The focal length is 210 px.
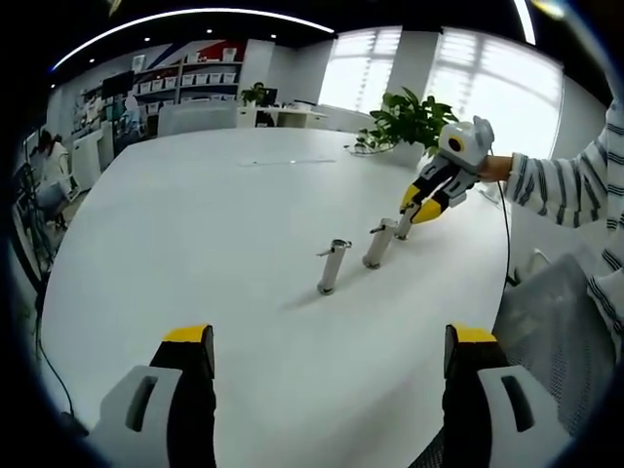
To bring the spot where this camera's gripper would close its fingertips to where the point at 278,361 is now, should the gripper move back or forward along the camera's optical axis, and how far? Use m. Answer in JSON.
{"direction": "forward", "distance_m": 0.029}

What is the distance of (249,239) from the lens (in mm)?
254

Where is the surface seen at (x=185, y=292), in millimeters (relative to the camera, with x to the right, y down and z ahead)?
(-141, 55, 169)

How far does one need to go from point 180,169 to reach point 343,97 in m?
3.585

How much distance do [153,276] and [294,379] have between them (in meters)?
0.184

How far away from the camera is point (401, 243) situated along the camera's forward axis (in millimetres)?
320

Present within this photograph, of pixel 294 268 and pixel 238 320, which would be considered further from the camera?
pixel 294 268

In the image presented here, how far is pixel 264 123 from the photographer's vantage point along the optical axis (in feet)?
10.851

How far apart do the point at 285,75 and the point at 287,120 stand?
2.089 m

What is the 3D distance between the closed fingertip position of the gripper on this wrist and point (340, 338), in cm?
6.8

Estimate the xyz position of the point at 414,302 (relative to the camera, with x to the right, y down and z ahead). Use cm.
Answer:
(10.8, 7.7, 22.5)

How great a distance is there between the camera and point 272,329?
168 mm

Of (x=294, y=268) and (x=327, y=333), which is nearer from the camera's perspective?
(x=327, y=333)

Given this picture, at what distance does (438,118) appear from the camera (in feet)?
2.238

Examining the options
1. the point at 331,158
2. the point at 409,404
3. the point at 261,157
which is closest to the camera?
the point at 409,404

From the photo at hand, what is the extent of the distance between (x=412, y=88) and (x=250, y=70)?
12.145ft

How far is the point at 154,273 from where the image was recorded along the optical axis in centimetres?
17.2

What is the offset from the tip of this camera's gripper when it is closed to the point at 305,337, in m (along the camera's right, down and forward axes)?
(-0.021, 0.029, 0.053)

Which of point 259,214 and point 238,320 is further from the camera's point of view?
point 259,214

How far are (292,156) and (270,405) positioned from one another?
597 mm

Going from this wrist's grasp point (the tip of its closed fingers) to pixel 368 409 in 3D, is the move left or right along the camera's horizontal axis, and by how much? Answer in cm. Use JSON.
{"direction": "right", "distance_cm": 3.1}

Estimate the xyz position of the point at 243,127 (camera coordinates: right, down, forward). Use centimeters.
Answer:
(-110.3, -150.8, 234.1)

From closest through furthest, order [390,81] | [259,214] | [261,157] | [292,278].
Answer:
1. [292,278]
2. [259,214]
3. [261,157]
4. [390,81]

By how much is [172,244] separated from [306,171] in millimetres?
364

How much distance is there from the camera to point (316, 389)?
13.1 cm

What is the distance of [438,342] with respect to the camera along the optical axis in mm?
182

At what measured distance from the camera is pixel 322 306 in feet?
0.653
